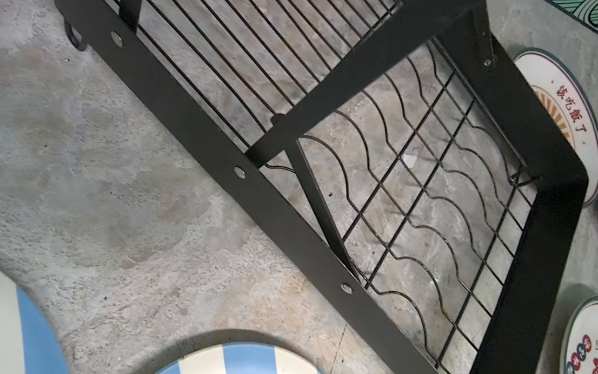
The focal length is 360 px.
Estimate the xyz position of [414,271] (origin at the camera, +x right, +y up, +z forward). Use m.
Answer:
(0.103, -0.072, 0.328)

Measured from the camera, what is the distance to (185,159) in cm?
26.1

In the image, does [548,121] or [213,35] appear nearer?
[213,35]

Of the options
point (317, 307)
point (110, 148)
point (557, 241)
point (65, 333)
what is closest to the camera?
point (65, 333)

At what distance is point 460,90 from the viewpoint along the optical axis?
42.4 centimetres

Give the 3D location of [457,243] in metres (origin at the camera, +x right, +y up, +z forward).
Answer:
(0.155, -0.054, 0.362)

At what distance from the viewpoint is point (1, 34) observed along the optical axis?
228mm

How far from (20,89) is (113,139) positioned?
58 millimetres

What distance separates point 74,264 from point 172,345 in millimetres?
76

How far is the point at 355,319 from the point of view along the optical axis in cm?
25.6

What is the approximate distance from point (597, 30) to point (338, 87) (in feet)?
2.641

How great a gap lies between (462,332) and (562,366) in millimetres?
150

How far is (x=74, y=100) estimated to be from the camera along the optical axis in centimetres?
23.7

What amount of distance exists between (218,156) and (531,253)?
313 millimetres

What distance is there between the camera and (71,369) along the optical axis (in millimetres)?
197

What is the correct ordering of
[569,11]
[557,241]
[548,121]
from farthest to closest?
[569,11], [548,121], [557,241]

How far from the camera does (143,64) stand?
208 mm

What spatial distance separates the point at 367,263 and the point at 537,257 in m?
0.171

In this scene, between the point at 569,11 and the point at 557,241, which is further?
the point at 569,11

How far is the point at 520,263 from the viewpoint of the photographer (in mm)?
355

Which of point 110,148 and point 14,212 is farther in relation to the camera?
point 110,148

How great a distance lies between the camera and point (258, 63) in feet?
0.995

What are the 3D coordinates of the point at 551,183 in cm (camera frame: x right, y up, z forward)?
(27.5, 0.1, 41.2)
